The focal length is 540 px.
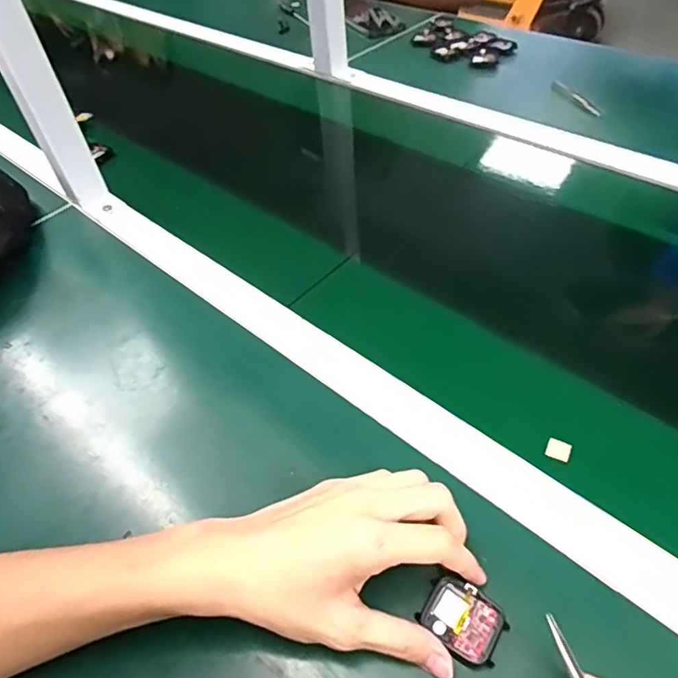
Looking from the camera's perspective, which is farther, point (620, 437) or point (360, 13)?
point (360, 13)

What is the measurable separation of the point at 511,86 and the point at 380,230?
643mm

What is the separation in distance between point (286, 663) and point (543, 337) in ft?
3.405

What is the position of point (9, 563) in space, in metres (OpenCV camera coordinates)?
(-0.199, 0.135, 0.332)

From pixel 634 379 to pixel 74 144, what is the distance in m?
1.033

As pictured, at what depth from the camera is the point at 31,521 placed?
1.375 feet

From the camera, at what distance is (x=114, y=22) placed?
1965 mm

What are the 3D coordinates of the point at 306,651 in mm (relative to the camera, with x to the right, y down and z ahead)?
(-20, 187, 329)

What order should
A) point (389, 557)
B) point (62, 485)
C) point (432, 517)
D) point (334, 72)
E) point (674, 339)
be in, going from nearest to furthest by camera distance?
point (389, 557)
point (432, 517)
point (62, 485)
point (334, 72)
point (674, 339)

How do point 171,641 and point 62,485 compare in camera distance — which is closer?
point 171,641

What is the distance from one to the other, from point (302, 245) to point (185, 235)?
308mm

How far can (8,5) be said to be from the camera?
50.5 cm

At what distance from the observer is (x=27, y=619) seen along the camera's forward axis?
0.308 m

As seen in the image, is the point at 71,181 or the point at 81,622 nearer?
the point at 81,622

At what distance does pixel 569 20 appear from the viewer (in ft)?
7.819

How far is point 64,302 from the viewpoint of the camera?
0.559 m

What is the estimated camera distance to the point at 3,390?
19.36 inches

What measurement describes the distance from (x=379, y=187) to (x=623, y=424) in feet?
3.589

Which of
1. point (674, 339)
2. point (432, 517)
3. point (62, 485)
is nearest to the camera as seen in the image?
point (432, 517)

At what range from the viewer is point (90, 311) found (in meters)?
0.556

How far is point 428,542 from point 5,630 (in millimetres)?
242

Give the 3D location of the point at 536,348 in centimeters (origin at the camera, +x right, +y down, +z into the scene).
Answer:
(45.0, 2.1, 123.9)

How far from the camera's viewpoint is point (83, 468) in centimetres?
42.9
